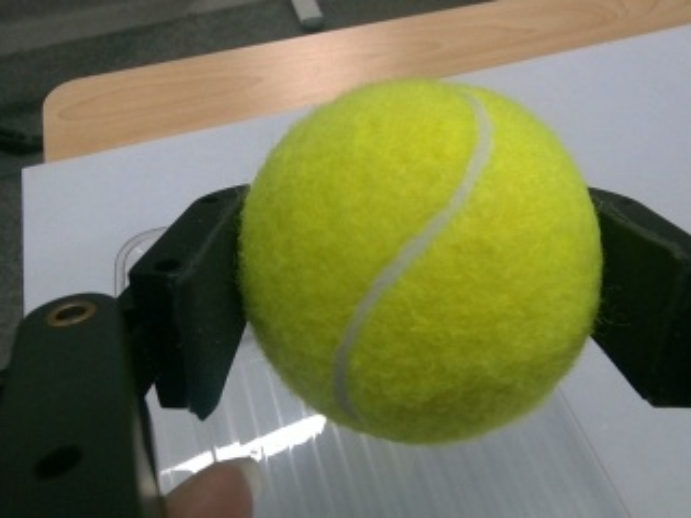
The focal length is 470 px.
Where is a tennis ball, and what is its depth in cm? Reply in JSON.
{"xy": [422, 257], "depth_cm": 7.2}
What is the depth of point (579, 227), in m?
0.082
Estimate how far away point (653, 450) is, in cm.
20.1
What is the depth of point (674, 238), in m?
0.082
